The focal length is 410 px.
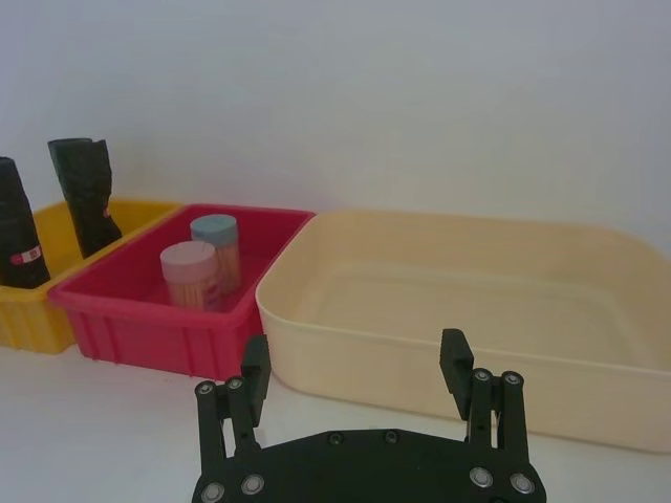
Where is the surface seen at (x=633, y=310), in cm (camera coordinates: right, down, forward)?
(29.1, 5.8, 40.1)

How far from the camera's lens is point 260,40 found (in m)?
0.47

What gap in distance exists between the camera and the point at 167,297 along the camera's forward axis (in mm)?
455

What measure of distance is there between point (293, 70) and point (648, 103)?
36.7 cm

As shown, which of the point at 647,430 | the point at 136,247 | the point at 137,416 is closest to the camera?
the point at 647,430

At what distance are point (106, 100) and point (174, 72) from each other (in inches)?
4.34

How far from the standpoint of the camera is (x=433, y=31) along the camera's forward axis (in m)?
0.42

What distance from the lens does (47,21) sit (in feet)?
1.65

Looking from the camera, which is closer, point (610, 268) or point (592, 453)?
point (592, 453)

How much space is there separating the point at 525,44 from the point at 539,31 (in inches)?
0.60

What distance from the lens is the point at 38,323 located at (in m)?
0.36

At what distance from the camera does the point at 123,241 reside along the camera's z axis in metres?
0.43

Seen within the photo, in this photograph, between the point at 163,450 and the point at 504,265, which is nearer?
the point at 163,450

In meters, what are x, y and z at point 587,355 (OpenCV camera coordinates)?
(0.229, 0.096, 0.374)

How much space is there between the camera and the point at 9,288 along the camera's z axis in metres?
0.35

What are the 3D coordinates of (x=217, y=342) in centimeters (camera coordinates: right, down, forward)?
(-9.4, 7.1, 32.4)

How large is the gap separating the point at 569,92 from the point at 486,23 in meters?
0.11

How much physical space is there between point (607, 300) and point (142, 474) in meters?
0.46

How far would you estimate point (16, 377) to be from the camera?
0.35 metres

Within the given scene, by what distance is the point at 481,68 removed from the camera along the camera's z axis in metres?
0.42

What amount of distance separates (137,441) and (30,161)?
521 millimetres

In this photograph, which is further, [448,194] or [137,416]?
[448,194]

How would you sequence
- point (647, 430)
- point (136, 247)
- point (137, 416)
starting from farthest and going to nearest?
point (136, 247), point (137, 416), point (647, 430)
